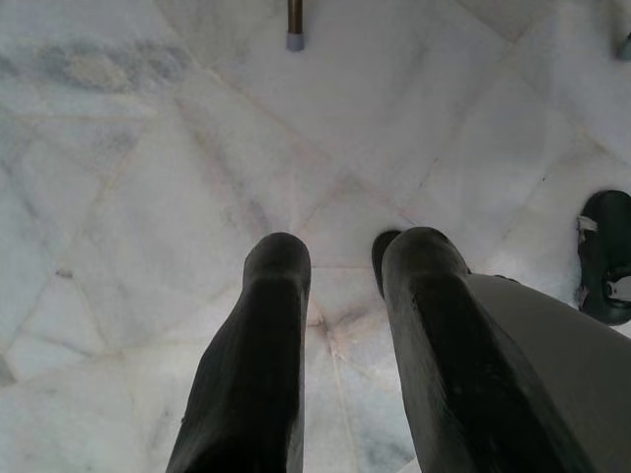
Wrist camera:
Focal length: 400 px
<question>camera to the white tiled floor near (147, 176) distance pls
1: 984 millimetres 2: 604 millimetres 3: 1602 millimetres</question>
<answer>2</answer>
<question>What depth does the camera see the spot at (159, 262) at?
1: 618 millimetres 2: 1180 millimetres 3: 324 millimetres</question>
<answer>1</answer>
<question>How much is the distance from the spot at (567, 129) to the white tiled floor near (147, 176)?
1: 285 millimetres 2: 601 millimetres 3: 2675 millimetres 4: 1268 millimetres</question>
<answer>2</answer>
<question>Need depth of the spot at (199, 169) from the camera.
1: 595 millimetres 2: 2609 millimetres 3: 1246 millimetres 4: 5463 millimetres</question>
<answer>1</answer>
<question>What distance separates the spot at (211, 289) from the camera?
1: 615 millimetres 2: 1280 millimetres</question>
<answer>1</answer>
